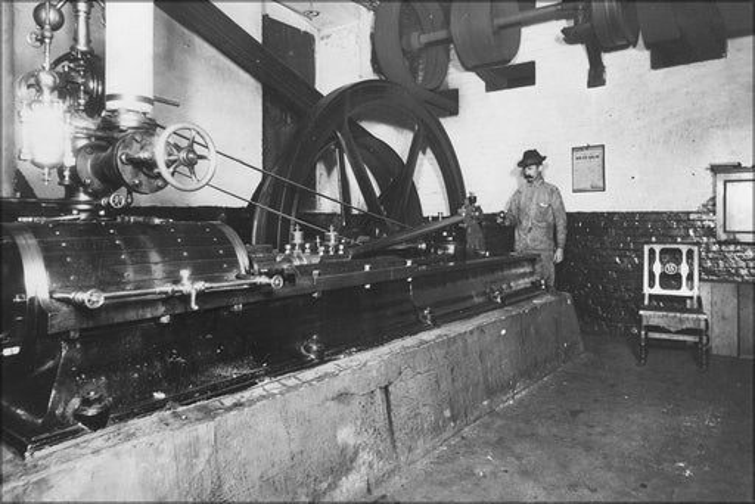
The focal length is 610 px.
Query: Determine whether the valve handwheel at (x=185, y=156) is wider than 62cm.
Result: No.
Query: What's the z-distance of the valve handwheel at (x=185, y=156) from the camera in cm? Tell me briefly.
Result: Its depth is about 408cm.
